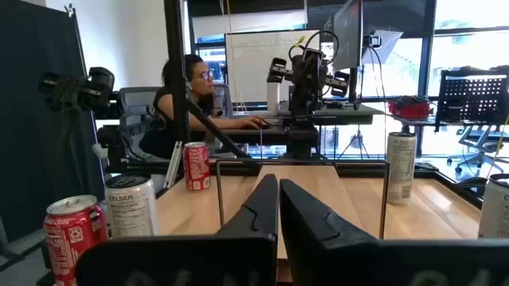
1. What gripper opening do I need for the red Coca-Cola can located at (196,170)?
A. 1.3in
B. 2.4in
B
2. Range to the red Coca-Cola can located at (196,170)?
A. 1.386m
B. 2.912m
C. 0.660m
C
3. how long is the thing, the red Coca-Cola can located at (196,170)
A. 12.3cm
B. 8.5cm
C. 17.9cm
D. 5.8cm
A
